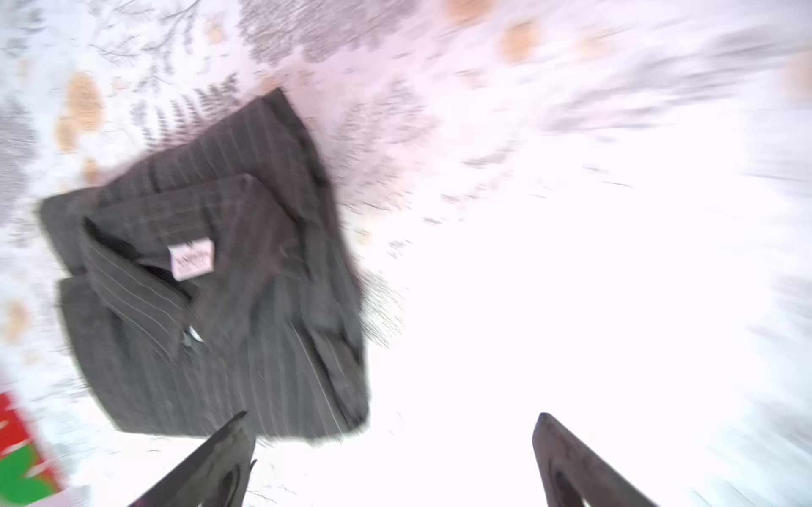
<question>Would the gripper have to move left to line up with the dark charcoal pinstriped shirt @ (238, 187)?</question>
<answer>yes</answer>
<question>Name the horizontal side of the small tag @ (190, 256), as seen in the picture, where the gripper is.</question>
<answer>right</answer>
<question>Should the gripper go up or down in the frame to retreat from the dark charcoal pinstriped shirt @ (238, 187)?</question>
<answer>down</answer>
